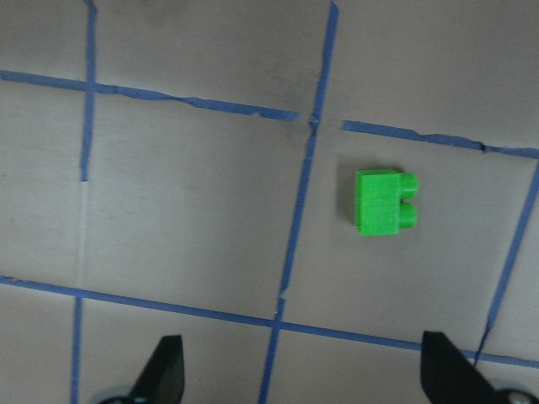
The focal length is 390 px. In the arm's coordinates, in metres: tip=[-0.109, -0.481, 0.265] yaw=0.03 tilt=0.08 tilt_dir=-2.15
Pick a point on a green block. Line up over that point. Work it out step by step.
Green block: pixel (382, 214)
Where the gripper would land: (294, 210)
Error right in the picture ≈ 0.088 m
Error up in the picture ≈ 0.001 m
Picture right, in the arm's axes = (cos(yaw), sin(yaw)) = (cos(0.03), sin(0.03)) = (1.000, 0.030)
Picture up, in the arm's axes = (-sin(yaw), cos(yaw)) = (-0.030, 1.000)
Move = error right × picture right + error up × picture up = 0.088 × (1.000, 0.030) + 0.001 × (-0.030, 1.000) = (0.088, 0.004) m
Target = tip + move = (-0.109, -0.481) + (0.088, 0.004) = (-0.021, -0.477) m
Length of the move = √(0.088² + 0.004²) = 0.088 m
Lined up before the move (within 0.02 m)? 0.088 ≥ 0.02, so no
